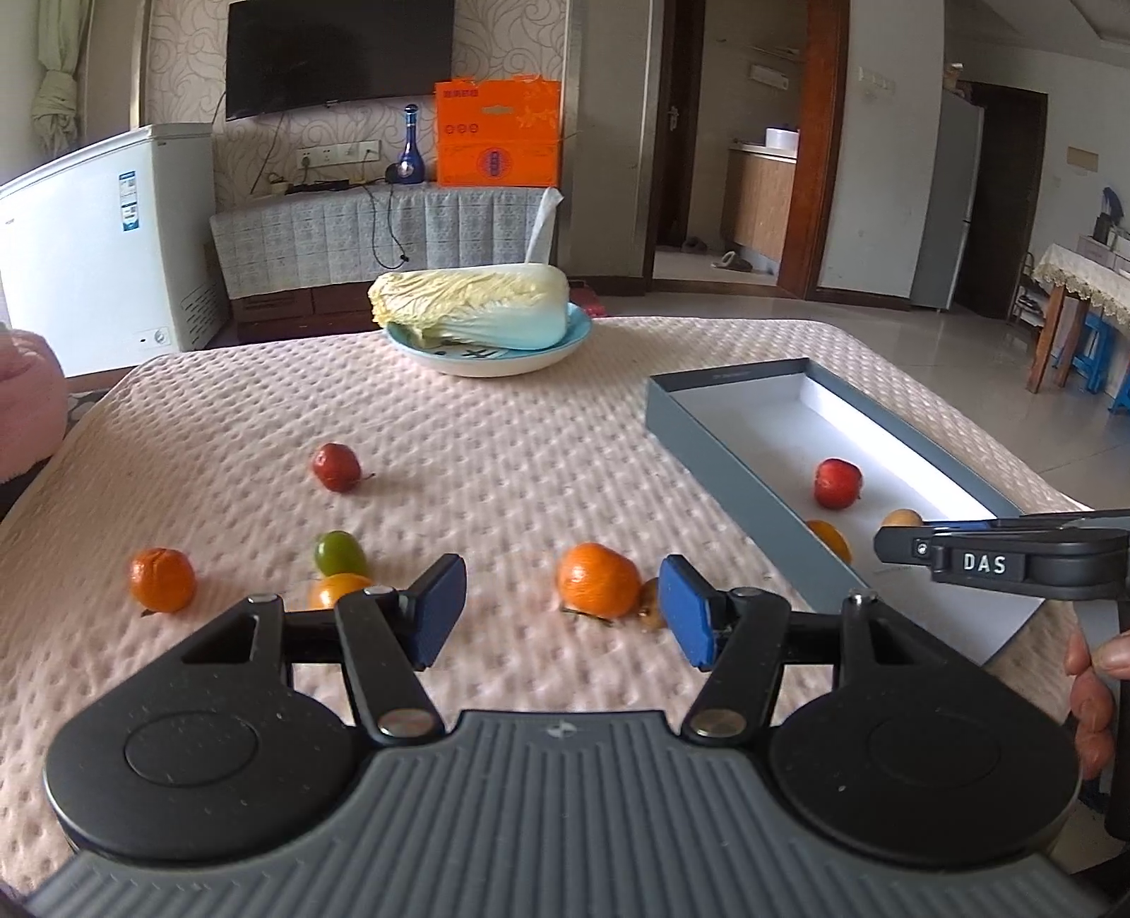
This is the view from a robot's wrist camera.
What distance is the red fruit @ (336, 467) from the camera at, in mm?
Roughly 311 mm.
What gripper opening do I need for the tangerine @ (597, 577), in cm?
Approximately 4.3 cm.
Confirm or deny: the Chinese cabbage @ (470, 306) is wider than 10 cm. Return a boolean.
False
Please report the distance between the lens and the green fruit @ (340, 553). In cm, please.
Around 25.0 cm.
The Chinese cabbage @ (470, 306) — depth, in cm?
47.2 cm or so.
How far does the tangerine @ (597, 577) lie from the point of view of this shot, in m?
0.236 m from the camera.
